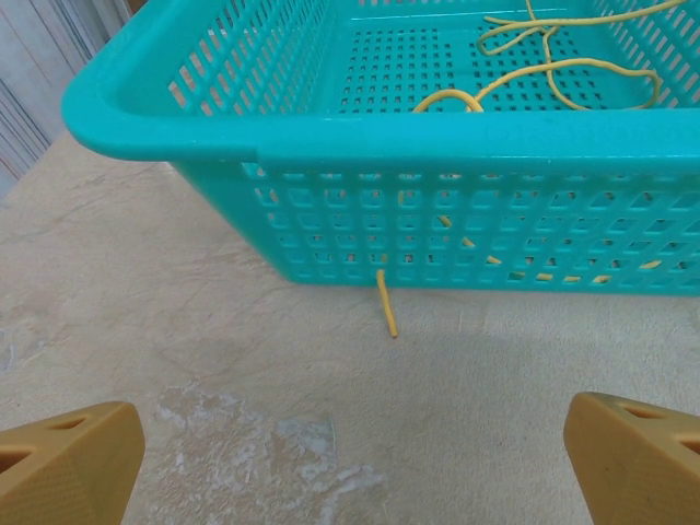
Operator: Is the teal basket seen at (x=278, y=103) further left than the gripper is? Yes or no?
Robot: Yes.
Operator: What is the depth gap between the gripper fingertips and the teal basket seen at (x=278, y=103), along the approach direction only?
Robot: 167 mm forward.
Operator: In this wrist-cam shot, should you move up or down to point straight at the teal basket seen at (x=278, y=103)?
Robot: Up.
